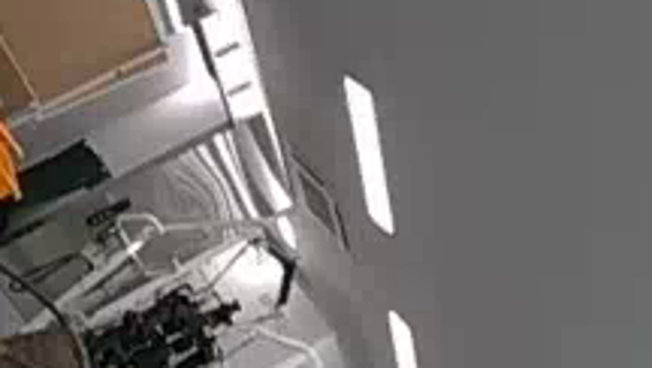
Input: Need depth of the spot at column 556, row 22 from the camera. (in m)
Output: 2.52 m
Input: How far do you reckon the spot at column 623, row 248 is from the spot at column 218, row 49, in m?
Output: 3.39 m
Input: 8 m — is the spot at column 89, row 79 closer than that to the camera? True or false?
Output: true
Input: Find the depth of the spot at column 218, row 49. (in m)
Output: 5.18 m
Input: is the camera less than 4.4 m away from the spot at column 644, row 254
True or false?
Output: true
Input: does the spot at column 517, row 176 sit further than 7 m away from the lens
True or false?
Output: false
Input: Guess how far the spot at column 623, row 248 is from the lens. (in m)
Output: 2.80 m
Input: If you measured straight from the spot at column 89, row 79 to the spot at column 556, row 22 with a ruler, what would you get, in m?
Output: 2.39 m
